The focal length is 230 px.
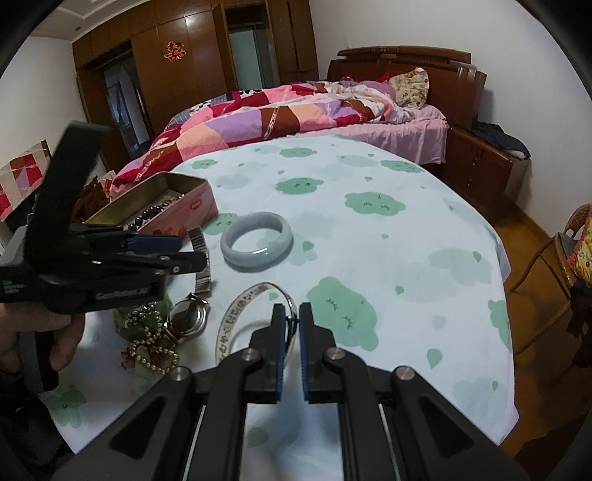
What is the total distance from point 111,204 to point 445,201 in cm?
46.6

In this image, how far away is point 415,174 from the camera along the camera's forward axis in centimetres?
27.8

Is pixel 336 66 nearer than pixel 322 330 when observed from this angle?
No

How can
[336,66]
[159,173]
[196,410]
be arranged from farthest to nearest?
[336,66] > [159,173] > [196,410]

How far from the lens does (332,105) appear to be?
1.026m

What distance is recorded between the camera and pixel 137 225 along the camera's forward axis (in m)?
0.278

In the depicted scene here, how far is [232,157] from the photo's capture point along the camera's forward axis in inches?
16.23

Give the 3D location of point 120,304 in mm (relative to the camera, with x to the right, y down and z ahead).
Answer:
(-93, 29, 98)

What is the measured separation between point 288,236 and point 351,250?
6.0 centimetres

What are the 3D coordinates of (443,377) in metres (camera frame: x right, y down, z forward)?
(0.097, 0.078, 0.101)

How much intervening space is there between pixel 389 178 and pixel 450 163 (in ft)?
4.462

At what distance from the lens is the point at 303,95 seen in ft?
3.715

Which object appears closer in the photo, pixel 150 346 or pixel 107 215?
pixel 150 346

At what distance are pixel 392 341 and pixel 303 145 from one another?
37.9cm

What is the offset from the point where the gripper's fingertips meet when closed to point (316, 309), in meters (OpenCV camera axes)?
(0.019, 0.005, 0.033)

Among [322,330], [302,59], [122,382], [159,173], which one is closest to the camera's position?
[322,330]

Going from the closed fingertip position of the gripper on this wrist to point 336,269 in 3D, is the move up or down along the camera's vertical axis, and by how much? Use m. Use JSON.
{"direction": "up", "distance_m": 0.023}

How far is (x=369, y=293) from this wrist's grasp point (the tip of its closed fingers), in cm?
7.0

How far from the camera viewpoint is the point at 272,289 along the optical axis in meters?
0.186

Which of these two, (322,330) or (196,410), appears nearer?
(196,410)

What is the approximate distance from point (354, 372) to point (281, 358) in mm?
27

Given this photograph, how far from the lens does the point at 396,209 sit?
23.0 cm

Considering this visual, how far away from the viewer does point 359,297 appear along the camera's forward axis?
0.536ft

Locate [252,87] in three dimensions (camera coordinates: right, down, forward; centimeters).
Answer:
(-63.3, -284.6, 312.1)

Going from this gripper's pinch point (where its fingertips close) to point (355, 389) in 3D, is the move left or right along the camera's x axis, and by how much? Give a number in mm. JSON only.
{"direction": "right", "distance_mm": 19}

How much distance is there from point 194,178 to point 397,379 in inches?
12.12

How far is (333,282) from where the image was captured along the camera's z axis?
178mm
